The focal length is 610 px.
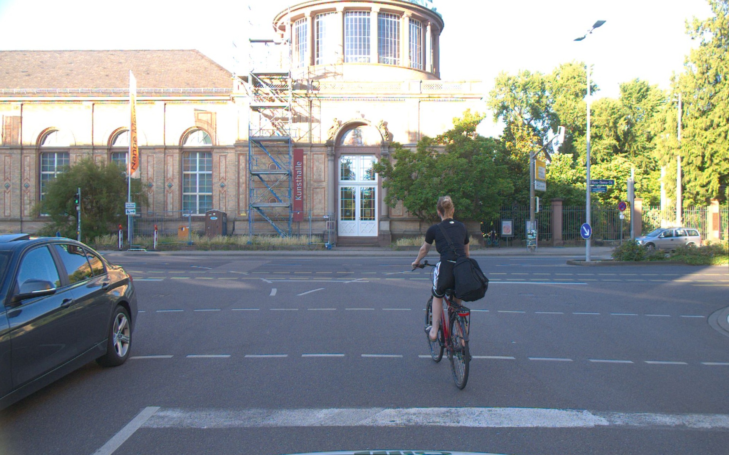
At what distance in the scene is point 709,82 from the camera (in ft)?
140

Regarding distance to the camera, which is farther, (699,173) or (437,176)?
(699,173)

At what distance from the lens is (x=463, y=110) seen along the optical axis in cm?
4100

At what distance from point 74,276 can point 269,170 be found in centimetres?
3502

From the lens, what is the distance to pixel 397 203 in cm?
4091

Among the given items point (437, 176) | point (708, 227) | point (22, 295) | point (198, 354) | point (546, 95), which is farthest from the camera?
point (546, 95)

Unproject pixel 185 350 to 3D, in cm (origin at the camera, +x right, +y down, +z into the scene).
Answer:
(-231, 151, 767)

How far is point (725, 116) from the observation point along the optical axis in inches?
1579

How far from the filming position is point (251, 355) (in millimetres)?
7279

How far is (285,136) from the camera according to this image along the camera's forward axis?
40.8 meters

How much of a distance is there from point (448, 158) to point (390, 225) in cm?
624

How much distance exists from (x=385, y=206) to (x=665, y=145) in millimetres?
20832

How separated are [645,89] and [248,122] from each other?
175 ft

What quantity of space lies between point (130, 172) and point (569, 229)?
99.1 feet

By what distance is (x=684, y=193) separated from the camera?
1654 inches

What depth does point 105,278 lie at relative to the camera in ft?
22.3

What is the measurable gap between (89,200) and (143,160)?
15.3ft

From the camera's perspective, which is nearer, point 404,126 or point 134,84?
point 134,84

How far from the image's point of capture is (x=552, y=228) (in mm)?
41707

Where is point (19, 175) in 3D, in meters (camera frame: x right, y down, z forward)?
(-23.98, -3.13, 41.90)

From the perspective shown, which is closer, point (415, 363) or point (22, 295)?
point (22, 295)

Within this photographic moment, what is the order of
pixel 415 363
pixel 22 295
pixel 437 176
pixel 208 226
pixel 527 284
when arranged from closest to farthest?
pixel 22 295, pixel 415 363, pixel 527 284, pixel 437 176, pixel 208 226

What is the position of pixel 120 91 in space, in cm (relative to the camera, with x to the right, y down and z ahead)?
(-1706, -859, 4192)
